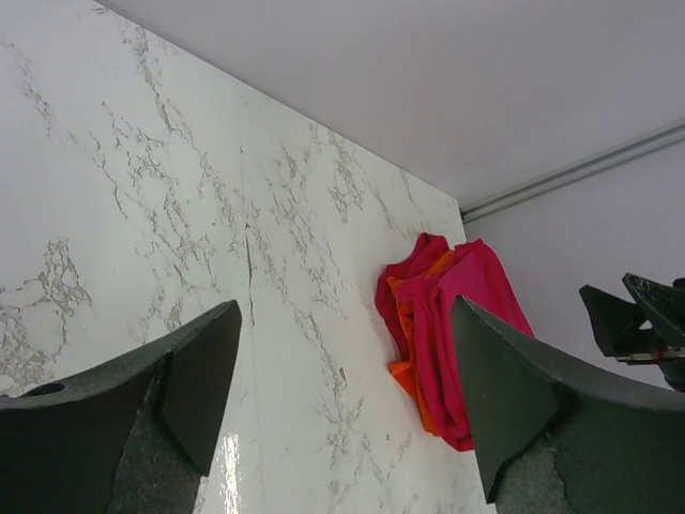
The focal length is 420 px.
1. How far in front of the tool tip does the orange t-shirt near (405, 375) sit along the gripper's pointing direction, ignoring sideways offset? No need to be exact.
The gripper's remaining advance to be level with the orange t-shirt near (405, 375) is 5 inches.
2. In order to align with the orange t-shirt near (405, 375), should the arm translate left or right?
From the hand's current position, the orange t-shirt near (405, 375) is to the right.
